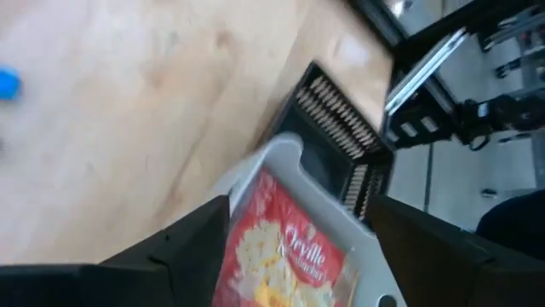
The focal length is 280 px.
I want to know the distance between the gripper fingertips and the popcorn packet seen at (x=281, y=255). 119 mm, roughly.
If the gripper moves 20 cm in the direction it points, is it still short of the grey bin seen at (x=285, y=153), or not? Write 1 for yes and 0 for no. 0
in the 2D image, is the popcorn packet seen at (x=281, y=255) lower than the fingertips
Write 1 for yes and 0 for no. 1.
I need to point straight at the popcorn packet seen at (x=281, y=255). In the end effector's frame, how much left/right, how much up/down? Go 5 mm left and 89 mm down.
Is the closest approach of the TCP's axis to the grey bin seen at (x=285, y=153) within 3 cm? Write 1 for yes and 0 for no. 1
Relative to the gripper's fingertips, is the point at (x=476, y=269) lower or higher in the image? The point at (x=476, y=269) is lower in the image.
